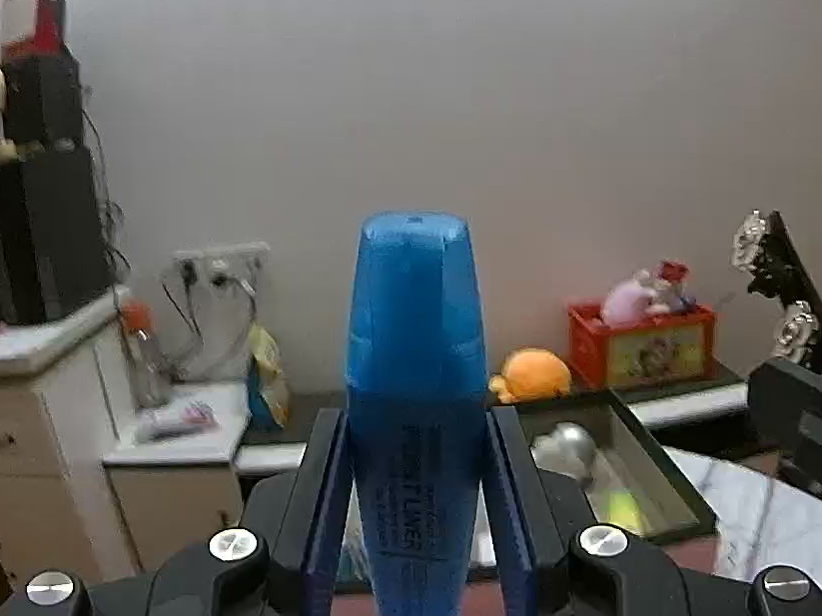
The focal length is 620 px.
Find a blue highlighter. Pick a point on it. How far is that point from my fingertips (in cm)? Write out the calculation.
Where the fingertips would meet: at (408, 427), depth ≈ 13.1 cm
Blue highlighter: at (415, 341), depth ≈ 10.2 cm
Ahead = object depth − fingertip depth = 10.2 − 13.1 = -2.9 cm
Right of the fingertips ≈ 0.1 cm
Down from the fingertips ≈ -2.2 cm
Total distance = √(ahead² + right² + down²) = √((-2.9)² + 0.1² + (-2.2)²) = 3.6 cm
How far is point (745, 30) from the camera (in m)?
1.407
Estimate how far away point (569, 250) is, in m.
1.493
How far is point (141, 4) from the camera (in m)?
1.326
